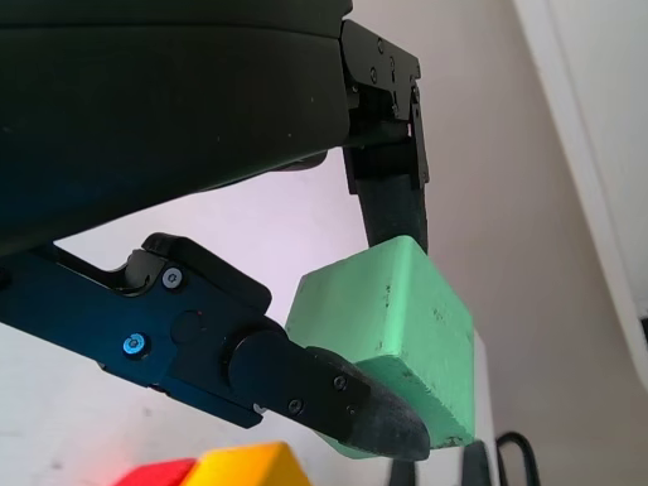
[INFO] closer: the spot at pixel (111,447) or the spot at pixel (19,466): The spot at pixel (19,466)
[INFO] the spot at pixel (82,439) distance to camera: 23.0cm
[INFO] the spot at pixel (61,384) camera distance: 23.0cm
[INFO] the spot at pixel (88,475) distance to camera: 22.6cm
[INFO] the spot at pixel (24,434) z-depth: 20.8cm
[INFO] the spot at pixel (46,467) distance from viewpoint: 21.1cm
